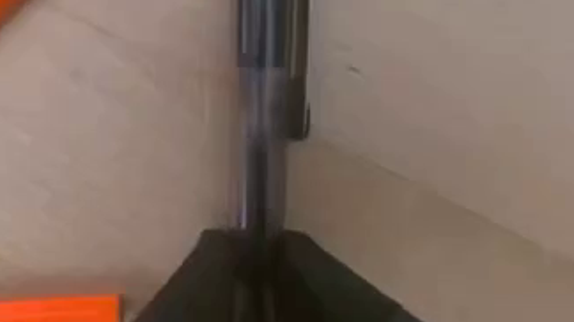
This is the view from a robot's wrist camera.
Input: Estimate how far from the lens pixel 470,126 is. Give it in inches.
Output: 3.9 in.
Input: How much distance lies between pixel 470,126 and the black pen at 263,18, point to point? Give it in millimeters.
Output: 40 mm.
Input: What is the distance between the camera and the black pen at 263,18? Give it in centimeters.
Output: 8.6 cm.
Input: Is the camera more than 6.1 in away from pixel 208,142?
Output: No.
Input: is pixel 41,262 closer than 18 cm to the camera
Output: Yes.
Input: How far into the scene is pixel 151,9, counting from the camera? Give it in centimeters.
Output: 8.8 cm.
